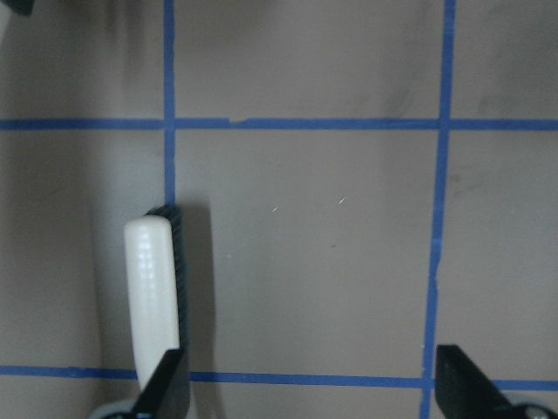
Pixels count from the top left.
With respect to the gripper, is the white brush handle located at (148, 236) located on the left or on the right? left
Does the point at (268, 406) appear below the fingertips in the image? yes
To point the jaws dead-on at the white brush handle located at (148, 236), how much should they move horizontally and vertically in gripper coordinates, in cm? left 11.9 cm and up 2.1 cm
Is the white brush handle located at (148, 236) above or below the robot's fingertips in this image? above
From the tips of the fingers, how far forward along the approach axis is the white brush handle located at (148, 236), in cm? 16.4 cm
